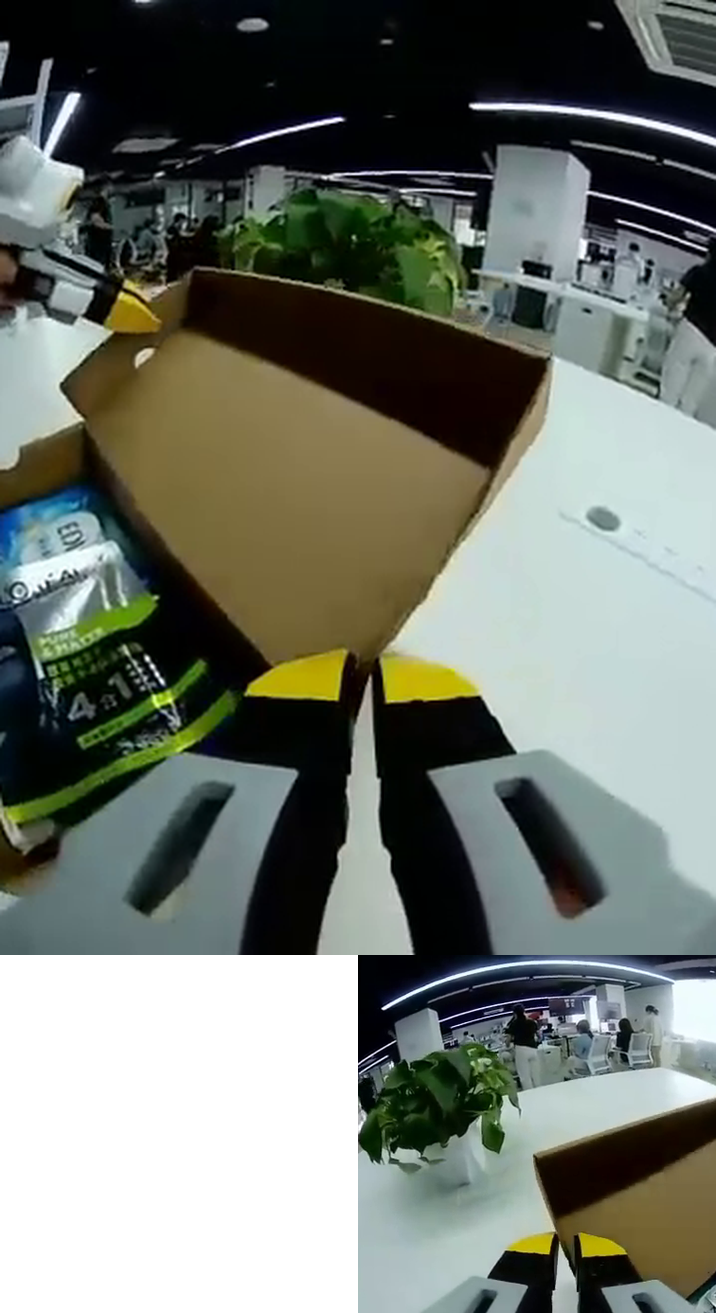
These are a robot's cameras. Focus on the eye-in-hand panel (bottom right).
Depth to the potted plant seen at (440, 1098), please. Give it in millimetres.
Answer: 259 mm
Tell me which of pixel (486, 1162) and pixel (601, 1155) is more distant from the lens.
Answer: pixel (486, 1162)
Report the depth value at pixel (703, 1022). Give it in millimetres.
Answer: 2816 mm
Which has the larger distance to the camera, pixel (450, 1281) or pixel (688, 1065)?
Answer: pixel (688, 1065)
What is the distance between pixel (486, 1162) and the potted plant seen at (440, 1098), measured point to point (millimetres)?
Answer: 260 mm
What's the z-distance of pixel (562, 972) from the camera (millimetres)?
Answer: 3698 mm
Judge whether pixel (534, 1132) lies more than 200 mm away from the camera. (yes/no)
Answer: yes
